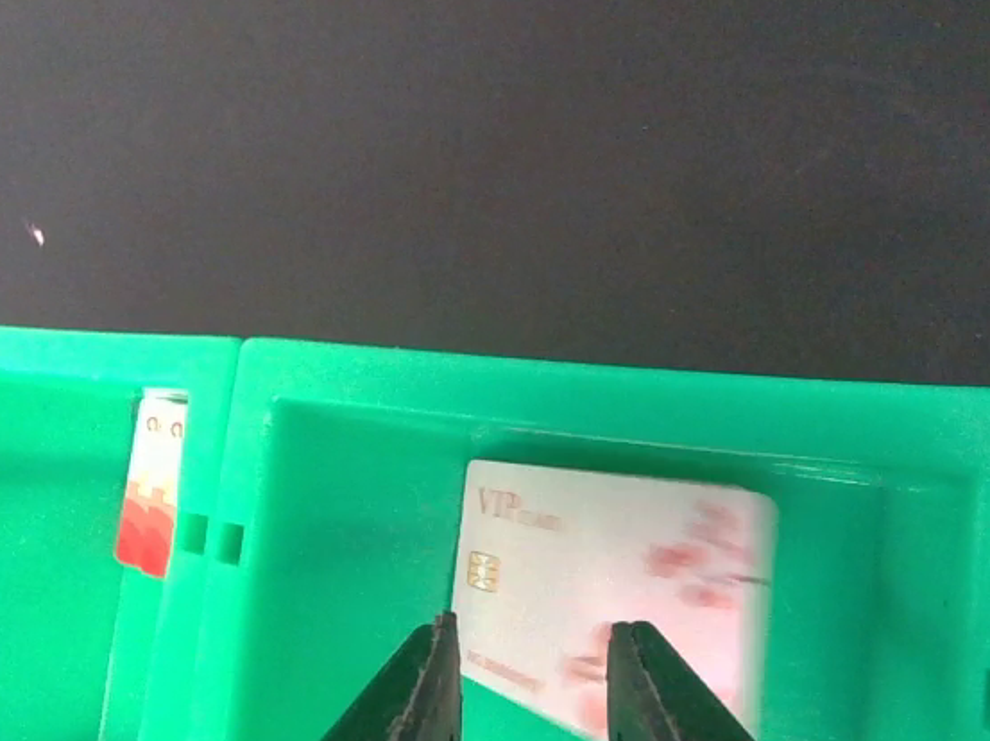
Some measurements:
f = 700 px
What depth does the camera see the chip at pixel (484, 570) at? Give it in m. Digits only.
0.171
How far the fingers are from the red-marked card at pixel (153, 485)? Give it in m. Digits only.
0.172
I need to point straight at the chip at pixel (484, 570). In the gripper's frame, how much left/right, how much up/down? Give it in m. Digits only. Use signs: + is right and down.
(-0.011, 0.037)
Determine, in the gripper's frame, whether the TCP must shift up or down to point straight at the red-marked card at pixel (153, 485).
down
